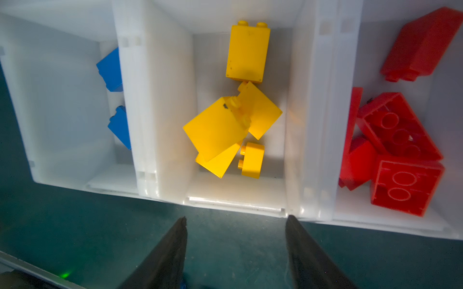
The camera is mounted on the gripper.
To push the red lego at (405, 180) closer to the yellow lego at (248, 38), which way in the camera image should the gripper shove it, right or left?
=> left
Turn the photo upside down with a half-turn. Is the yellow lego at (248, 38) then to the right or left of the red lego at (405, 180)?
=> right
